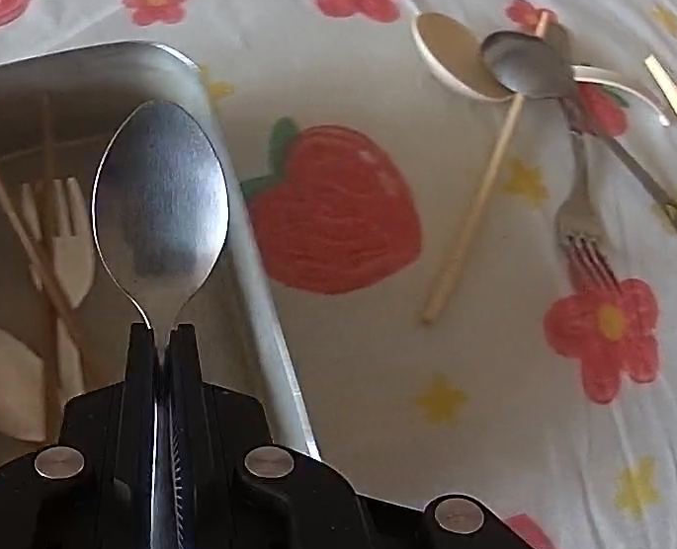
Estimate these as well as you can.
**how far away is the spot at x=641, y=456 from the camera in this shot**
23.7 cm

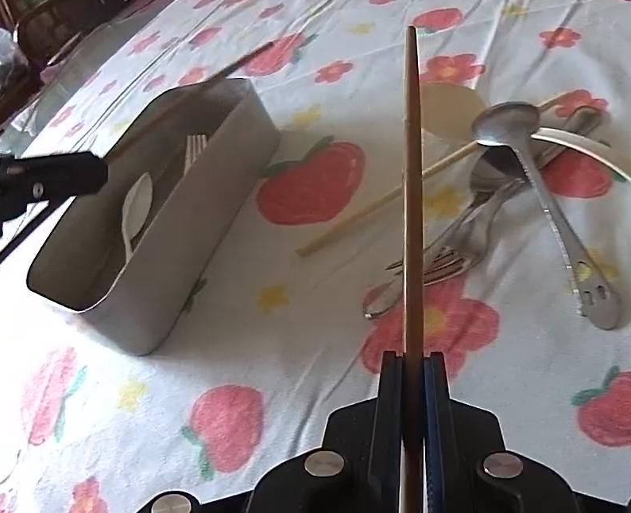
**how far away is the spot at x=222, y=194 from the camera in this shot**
32.3 cm

